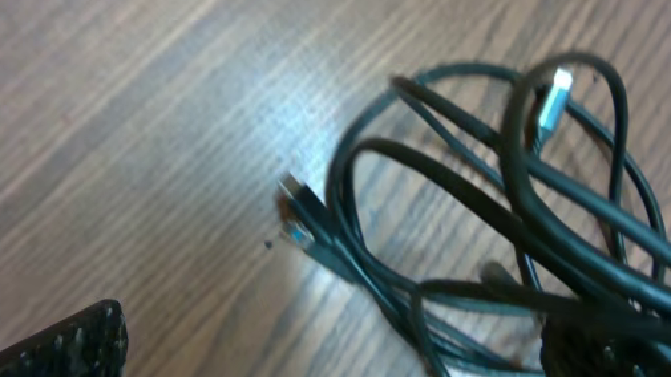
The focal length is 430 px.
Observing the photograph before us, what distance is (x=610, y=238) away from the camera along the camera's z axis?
0.201m

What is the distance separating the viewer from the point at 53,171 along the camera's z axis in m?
0.173

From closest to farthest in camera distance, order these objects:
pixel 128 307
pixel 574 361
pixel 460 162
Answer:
pixel 574 361 → pixel 128 307 → pixel 460 162

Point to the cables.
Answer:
[485, 222]

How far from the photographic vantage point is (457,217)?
0.630 ft

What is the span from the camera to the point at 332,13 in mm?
192

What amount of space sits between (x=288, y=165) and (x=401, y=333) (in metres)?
0.086

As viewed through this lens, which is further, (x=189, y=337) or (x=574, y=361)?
(x=189, y=337)

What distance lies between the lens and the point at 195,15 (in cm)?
18.5

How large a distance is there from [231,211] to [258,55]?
0.069 meters

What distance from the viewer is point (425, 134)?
0.634ft

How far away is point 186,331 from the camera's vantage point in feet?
0.572

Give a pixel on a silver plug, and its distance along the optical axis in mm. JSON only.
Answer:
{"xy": [556, 100], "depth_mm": 196}

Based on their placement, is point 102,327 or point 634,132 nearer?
point 102,327

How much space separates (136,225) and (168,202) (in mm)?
15

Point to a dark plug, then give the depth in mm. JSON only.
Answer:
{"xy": [299, 211], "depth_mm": 182}

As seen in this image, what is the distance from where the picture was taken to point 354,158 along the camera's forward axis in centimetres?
18.8

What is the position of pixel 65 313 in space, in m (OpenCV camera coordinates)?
(-0.105, 0.049, 0.169)

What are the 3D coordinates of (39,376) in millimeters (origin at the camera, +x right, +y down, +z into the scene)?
(-47, 30, 69)

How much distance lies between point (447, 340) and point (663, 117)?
155 mm
